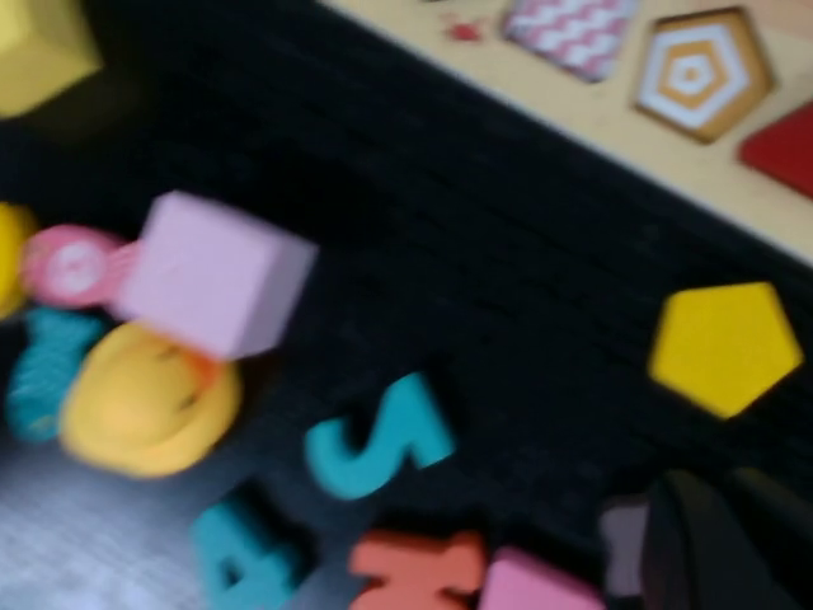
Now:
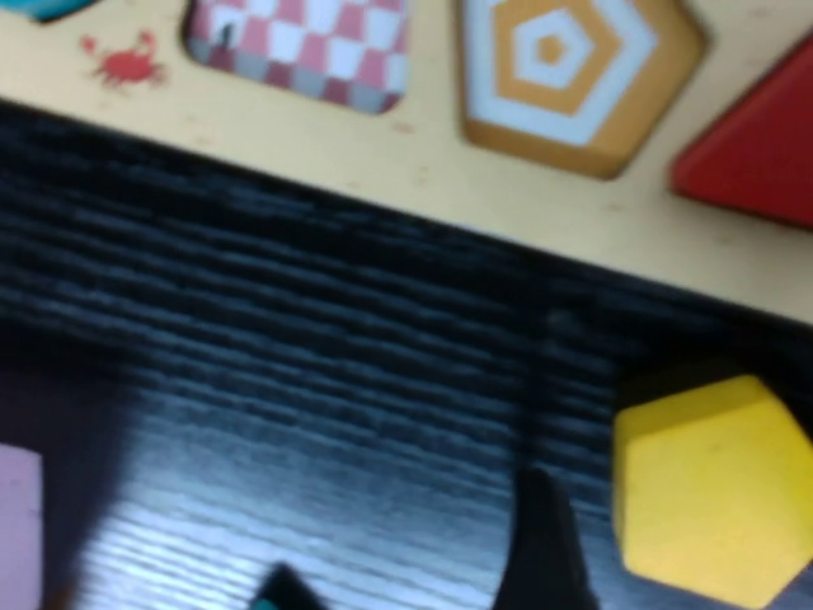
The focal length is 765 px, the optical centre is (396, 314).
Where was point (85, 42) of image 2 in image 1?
[446, 16]
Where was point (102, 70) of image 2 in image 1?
[448, 31]
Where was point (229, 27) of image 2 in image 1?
[523, 25]
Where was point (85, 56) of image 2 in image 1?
[442, 22]
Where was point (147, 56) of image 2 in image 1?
[476, 29]
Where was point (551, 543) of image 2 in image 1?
on the gripper
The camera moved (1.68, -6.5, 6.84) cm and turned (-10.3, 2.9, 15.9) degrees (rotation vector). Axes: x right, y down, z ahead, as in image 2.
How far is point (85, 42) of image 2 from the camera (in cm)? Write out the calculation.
In image 1: (446, 16)
Lens distortion: small
Without the rotation = (446, 16) rotated by (10.3, -2.9, -15.9) degrees = (299, -152)
Shift in x = 299 - 85 = 214 px
Pixels from centre = 299 - 396 = -97 px
Depth = (focal length * move right - pixels from centre * move ahead) / shift = (765 * 1.68 - (-97) * 6.84) / 214 = (1285.2 - (-663.48)) / 214 = 1948.68 / 214 = 9.1 cm
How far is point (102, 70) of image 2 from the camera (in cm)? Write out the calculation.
In image 1: (448, 31)
Lens distortion: small
Without the rotation = (448, 31) rotated by (10.3, -2.9, -15.9) degrees = (306, -135)
Shift in y = -135 - 70 = -205 px
Pixels from centre = -135 - 314 = -449 px
Depth = (focal length * move down - pixels from centre * move ahead) / shift = (765 * (-6.5) - (-449) * 6.84) / (-205) = (-4972.5 - (-3071.16)) / (-205) = -1901.34 / (-205) = 9.3 cm
